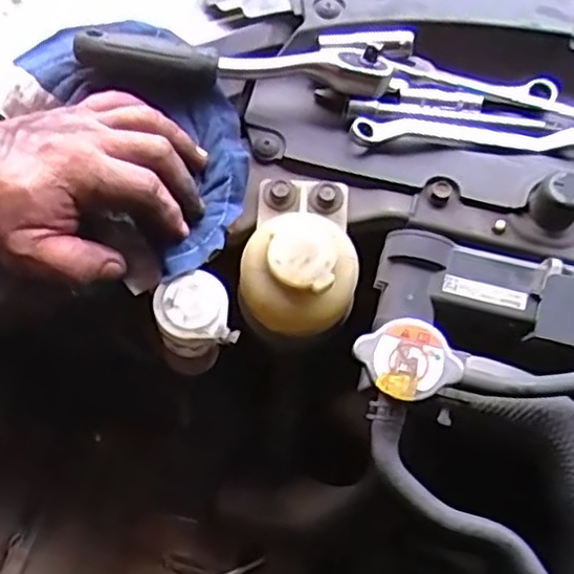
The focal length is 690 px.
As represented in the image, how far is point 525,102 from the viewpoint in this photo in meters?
0.493

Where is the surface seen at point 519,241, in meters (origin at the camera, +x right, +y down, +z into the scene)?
(0.147, -0.028, 0.451)

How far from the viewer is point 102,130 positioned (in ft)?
1.287

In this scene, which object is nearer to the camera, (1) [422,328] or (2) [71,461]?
(1) [422,328]

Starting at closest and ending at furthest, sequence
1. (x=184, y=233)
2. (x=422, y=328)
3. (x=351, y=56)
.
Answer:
1. (x=422, y=328)
2. (x=184, y=233)
3. (x=351, y=56)

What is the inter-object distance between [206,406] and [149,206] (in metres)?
0.213

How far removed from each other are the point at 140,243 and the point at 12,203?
84 mm

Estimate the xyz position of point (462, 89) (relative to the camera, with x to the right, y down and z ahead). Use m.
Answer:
(0.116, -0.131, 0.482)

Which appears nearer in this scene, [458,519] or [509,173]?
[458,519]

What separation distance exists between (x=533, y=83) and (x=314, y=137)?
0.156 metres

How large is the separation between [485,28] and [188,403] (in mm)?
351

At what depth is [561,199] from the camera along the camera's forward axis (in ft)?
1.424

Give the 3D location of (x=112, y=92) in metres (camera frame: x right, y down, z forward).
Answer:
(-0.106, -0.117, 0.424)

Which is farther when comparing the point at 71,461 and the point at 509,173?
the point at 71,461

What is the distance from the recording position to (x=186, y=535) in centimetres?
55.5

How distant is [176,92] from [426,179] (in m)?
0.169

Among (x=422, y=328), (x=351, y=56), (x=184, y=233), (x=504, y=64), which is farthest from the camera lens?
(x=504, y=64)

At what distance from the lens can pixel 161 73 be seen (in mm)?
439

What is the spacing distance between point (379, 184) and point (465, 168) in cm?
5.8

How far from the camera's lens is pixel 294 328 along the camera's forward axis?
42.9 centimetres

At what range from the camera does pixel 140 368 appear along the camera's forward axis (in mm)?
537

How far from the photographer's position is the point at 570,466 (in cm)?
39.7

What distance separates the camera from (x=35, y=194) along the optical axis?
360 millimetres
